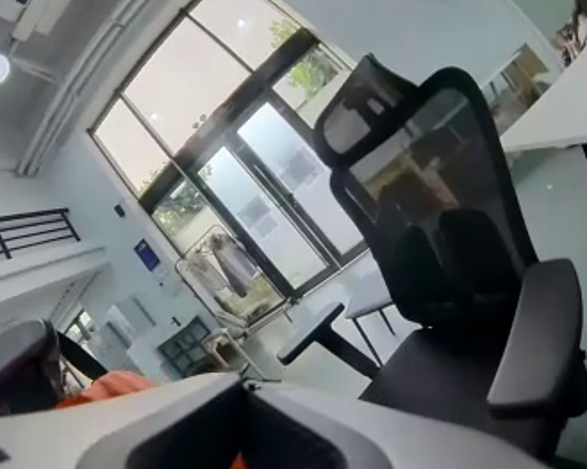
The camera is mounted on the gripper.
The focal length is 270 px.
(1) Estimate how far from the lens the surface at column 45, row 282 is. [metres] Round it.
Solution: 2.72 m.
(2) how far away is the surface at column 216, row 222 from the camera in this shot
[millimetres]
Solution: 3643 mm.
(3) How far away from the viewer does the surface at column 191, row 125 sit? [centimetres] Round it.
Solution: 344 cm.
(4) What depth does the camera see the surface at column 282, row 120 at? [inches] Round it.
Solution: 132 in.
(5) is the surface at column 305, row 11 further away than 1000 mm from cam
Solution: Yes.
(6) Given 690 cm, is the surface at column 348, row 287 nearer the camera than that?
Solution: Yes.
